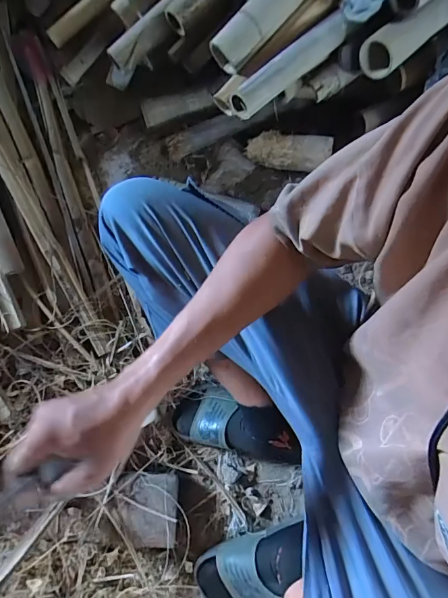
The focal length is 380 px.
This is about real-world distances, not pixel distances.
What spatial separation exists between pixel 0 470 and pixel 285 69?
0.900 m

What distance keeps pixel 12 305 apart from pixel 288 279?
1.888 feet

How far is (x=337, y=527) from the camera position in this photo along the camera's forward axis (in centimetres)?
42.1

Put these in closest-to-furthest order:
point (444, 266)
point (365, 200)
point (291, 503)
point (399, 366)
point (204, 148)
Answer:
point (444, 266)
point (365, 200)
point (399, 366)
point (291, 503)
point (204, 148)

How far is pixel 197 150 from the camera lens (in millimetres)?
921

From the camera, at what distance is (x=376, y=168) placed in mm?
290

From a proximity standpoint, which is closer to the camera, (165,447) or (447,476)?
(447,476)

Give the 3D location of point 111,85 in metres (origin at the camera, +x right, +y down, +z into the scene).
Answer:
(-0.285, -0.541, 0.964)

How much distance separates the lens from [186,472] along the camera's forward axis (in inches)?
29.35

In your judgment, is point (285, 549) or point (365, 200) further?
point (285, 549)

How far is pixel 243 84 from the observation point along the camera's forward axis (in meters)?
0.676

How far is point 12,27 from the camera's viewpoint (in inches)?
39.53

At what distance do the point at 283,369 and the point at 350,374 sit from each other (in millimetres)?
82

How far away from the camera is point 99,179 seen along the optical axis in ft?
3.059

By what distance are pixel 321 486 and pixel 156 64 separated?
93.6 cm

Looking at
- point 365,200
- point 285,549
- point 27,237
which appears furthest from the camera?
point 27,237

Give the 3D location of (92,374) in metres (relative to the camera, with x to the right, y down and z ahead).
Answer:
(-0.258, 0.148, 0.746)

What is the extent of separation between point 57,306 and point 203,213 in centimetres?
42.1

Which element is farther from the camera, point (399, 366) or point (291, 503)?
point (291, 503)

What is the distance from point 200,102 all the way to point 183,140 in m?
0.108

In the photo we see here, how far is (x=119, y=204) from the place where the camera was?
19.55 inches

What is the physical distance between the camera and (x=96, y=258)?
0.844m

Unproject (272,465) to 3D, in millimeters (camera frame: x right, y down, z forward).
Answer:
(93, 320, 732)
